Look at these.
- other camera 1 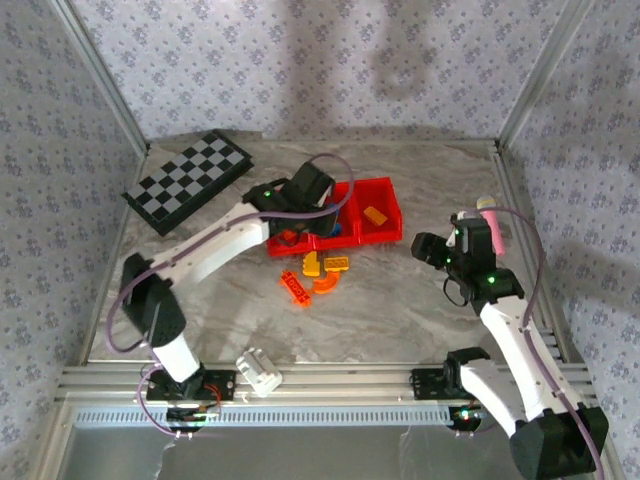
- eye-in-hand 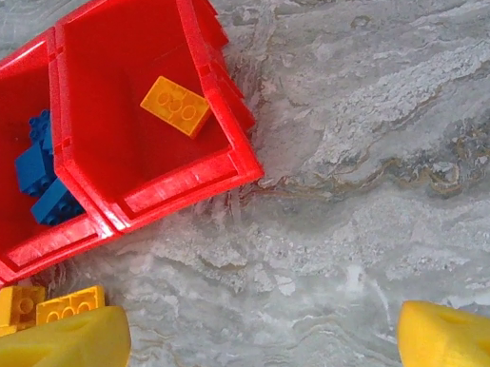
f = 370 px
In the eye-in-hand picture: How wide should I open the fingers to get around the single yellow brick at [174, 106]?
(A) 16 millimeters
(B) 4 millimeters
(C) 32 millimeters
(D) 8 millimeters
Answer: C
